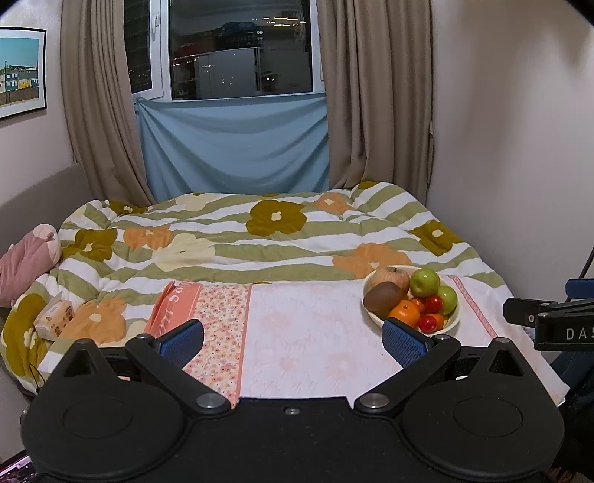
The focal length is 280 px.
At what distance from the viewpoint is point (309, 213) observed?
3.672 feet

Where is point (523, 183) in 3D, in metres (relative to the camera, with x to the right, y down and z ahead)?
(0.915, -0.297, 0.780)

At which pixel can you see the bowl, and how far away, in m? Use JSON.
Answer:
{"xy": [454, 322], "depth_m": 0.402}

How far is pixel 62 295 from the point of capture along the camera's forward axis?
0.71m

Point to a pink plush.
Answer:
(26,260)

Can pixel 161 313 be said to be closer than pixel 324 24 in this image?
Yes

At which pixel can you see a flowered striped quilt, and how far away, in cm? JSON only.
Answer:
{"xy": [260, 238], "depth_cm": 106.8}

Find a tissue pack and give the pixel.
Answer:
(56, 316)

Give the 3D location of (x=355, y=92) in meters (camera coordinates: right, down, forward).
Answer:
(0.312, -0.819, 1.162)

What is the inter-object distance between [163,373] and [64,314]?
88.4 cm

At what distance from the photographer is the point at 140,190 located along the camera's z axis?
1.43 meters

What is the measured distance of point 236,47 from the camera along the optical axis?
48.75 inches

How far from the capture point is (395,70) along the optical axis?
117.1cm

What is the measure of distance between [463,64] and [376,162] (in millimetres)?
744

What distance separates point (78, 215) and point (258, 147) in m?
1.07

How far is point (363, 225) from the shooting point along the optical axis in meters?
1.07

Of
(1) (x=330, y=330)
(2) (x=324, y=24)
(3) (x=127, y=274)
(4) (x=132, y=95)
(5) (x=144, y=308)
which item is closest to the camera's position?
(1) (x=330, y=330)

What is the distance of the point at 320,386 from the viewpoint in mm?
363

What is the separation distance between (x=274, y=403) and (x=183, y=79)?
5.781ft

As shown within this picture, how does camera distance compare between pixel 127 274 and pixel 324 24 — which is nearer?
pixel 127 274

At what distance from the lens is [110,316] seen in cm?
72.7
